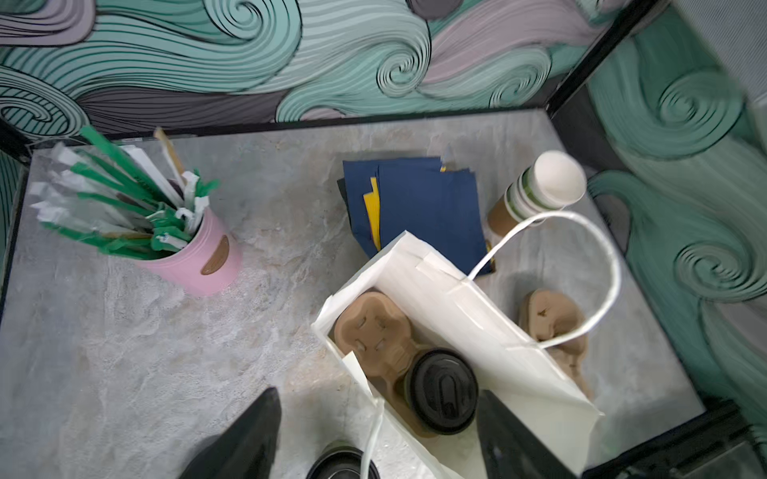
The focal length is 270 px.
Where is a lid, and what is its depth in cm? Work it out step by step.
Pixel: (443, 390)
Opposite edges: (416, 414), (471, 369)
Size in pixels = √((471 − 416)² + (414 − 369)²) = 71 px
Real size ≈ 8.1 cm
Depth = focal length × real size / size in pixels = 270 × 8.1 / 71 = 30.8 cm
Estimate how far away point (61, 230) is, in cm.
23.9
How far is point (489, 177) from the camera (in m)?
0.62
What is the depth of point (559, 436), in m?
0.23
